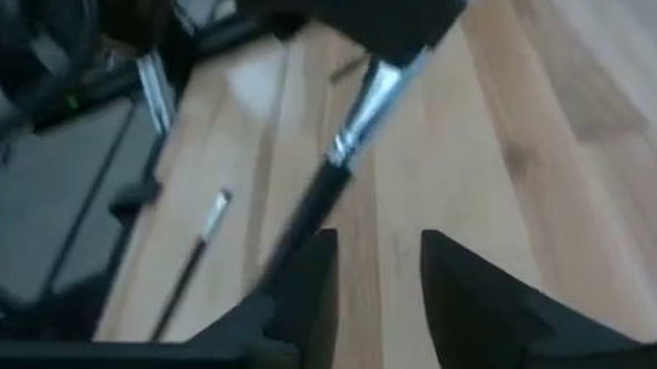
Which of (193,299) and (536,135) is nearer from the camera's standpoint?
(536,135)

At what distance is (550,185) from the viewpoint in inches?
10.40

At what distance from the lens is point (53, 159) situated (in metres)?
2.641

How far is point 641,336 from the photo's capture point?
0.201m

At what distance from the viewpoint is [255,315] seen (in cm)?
6.7

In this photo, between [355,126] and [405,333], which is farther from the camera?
[405,333]

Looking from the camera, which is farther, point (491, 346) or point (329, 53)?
point (329, 53)

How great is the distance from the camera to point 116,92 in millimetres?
608

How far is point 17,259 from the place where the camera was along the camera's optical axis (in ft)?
6.980

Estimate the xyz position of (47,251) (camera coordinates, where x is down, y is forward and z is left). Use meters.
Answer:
(0.290, 2.050, 1.227)

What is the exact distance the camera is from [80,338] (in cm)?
36.3

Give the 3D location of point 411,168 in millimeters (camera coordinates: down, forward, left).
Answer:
(-12, 319, -57)

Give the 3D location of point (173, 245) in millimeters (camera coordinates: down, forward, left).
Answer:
(49, 381, 125)

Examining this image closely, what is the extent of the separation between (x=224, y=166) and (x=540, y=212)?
0.268 m

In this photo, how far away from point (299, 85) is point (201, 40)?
204mm

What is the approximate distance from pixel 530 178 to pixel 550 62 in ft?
0.334

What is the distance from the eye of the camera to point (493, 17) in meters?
0.378

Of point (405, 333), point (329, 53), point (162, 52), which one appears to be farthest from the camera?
point (162, 52)

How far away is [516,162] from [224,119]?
0.956 feet

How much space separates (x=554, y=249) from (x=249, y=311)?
21.6cm

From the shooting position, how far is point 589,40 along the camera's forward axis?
316 mm

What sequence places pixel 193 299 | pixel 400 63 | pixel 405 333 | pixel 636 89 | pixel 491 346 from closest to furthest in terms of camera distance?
pixel 491 346 < pixel 400 63 < pixel 405 333 < pixel 636 89 < pixel 193 299
